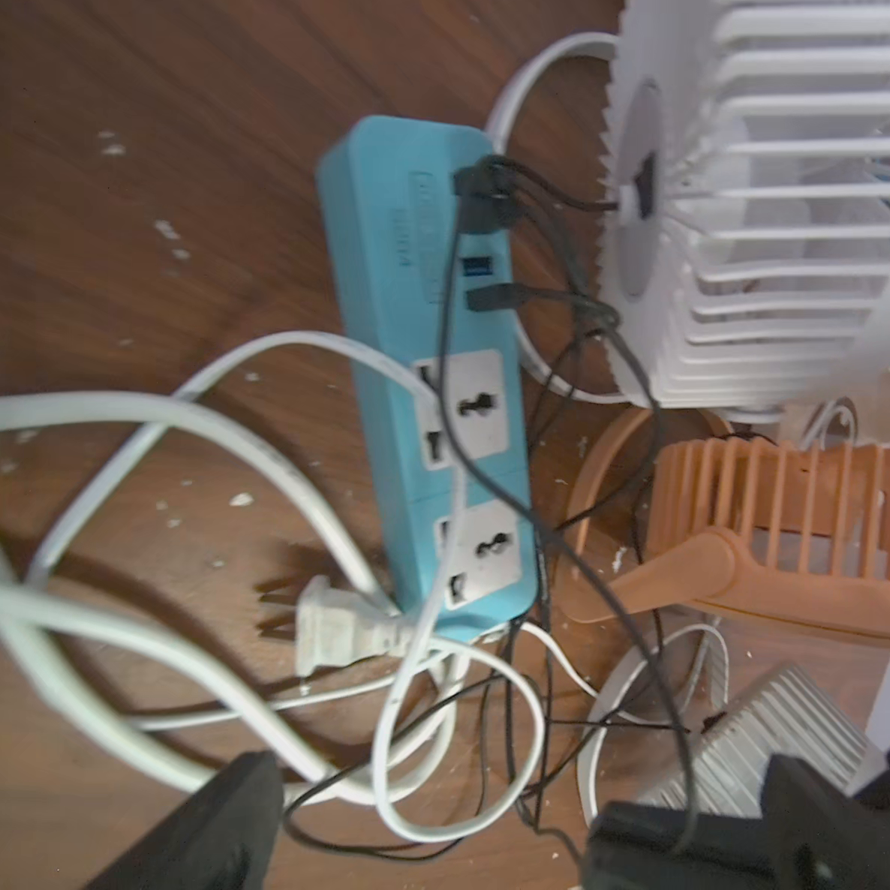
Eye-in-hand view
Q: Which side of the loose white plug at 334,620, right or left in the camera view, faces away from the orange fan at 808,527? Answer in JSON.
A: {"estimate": "left"}
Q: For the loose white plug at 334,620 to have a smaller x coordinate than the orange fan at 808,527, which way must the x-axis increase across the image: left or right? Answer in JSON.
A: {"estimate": "right"}
